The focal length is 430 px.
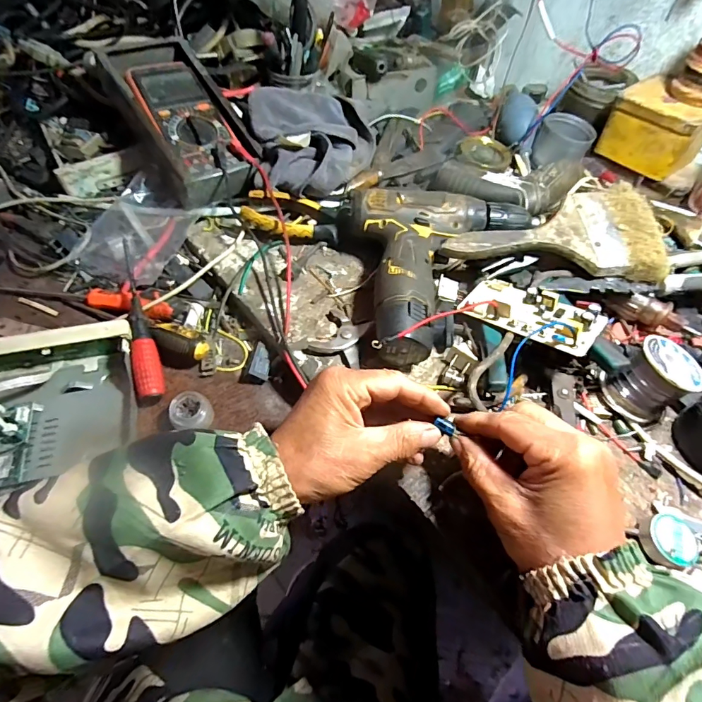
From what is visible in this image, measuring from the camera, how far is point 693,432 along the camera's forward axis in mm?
349

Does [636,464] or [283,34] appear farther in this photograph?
[283,34]

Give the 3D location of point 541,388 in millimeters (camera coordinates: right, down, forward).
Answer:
(167, 33, 379)

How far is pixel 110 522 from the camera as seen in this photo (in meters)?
0.24

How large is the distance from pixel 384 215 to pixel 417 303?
0.375 feet

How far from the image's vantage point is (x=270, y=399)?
40.2 centimetres

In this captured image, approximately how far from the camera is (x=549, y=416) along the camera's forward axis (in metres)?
0.28

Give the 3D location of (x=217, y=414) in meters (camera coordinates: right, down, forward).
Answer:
(-0.121, 0.057, 0.392)

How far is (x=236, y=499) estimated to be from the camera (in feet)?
0.85

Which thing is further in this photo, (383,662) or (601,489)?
(383,662)

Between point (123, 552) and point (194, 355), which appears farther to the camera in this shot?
point (194, 355)

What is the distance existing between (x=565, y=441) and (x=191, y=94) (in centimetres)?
55.8

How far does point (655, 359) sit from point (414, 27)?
0.61m

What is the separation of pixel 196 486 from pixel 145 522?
32mm

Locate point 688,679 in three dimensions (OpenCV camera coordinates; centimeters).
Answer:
(15.1, 14.7, 19.3)

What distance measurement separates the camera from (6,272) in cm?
47.0

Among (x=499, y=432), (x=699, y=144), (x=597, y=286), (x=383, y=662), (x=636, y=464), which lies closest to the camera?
(x=499, y=432)

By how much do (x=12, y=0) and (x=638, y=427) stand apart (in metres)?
0.91

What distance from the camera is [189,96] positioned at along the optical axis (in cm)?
52.5

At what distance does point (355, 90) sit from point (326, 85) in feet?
0.13

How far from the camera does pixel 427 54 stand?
0.62 meters

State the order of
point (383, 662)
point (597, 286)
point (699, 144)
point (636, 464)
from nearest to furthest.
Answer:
1. point (636, 464)
2. point (597, 286)
3. point (383, 662)
4. point (699, 144)

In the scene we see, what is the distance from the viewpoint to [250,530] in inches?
10.16
